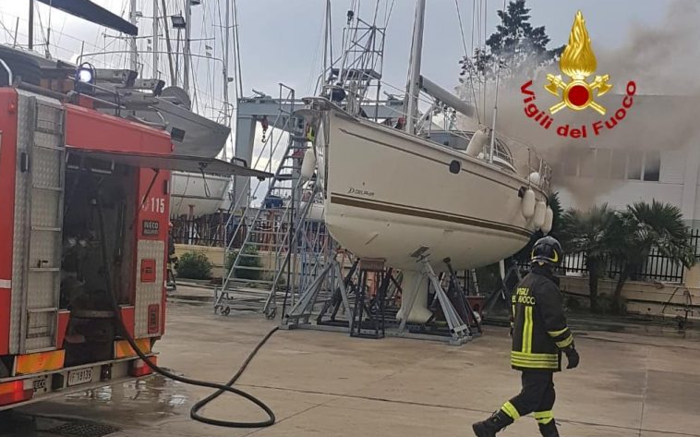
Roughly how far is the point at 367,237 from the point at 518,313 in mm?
6798

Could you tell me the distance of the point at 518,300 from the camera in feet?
21.3

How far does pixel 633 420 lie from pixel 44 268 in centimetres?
587

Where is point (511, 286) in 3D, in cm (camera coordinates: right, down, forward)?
(400, 170, 1996)

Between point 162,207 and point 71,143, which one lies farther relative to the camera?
point 162,207

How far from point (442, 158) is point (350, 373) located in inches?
192

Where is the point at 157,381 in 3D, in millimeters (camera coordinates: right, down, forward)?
(-2231, 1883, 9301)

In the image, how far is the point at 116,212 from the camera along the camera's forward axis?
24.4 ft

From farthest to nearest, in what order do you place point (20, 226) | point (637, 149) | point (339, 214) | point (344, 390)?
1. point (637, 149)
2. point (339, 214)
3. point (344, 390)
4. point (20, 226)

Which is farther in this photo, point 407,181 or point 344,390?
point 407,181

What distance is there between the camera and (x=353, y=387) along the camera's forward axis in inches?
368

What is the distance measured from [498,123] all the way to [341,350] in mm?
11978

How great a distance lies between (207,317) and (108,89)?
8.89 meters

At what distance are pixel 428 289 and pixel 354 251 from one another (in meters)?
2.87

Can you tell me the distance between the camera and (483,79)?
18427mm

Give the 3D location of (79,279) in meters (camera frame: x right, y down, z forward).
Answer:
(-2.46, 0.56, 7.32)

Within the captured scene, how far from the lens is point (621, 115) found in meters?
26.9

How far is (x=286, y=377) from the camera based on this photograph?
32.2 feet

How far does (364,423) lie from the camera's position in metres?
7.50

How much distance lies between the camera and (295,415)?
25.3 feet

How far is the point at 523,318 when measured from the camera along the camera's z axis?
640cm

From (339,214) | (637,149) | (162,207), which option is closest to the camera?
(162,207)

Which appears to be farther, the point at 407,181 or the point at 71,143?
the point at 407,181
